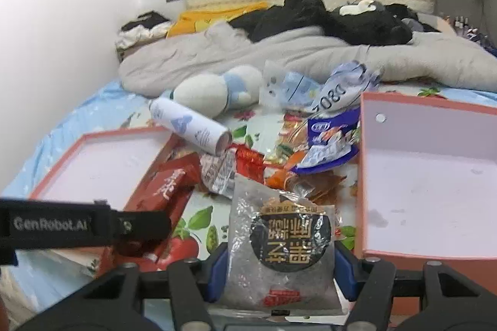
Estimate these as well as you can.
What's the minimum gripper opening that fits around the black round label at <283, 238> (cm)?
roughly 3.7 centimeters

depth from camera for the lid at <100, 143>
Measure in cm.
roughly 64.8 centimeters

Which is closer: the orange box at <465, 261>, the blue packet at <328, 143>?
the orange box

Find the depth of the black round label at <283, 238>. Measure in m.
roughly 0.128 meters

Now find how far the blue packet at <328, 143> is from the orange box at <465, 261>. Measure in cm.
roughly 28.7 centimeters

